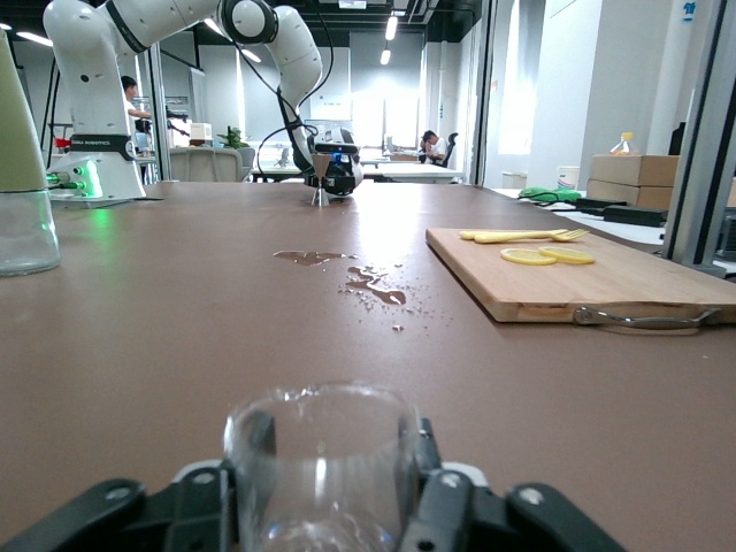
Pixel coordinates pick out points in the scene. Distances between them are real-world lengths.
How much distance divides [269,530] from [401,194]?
1.229 meters

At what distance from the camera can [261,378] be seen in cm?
25.4

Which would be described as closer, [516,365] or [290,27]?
[516,365]

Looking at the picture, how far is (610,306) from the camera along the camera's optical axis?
0.340 metres

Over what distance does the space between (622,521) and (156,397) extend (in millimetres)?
218

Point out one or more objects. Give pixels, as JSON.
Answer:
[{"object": "clear glass", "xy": [323, 461]}]

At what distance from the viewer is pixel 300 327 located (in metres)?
0.330

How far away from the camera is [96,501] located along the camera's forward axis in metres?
0.101

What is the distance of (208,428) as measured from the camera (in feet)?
0.681

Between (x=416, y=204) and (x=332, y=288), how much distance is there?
0.712 m

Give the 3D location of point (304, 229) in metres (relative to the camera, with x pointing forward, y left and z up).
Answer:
(0.728, 0.109, 0.079)

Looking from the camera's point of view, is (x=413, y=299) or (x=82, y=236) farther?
(x=82, y=236)

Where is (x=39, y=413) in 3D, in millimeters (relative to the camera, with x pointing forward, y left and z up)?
(217, 163, -67)

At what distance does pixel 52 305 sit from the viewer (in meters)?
0.364

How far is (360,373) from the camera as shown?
0.860ft

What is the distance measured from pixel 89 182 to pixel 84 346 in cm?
80.4

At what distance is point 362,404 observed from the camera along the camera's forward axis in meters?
0.159

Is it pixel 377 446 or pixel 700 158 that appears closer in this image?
pixel 377 446
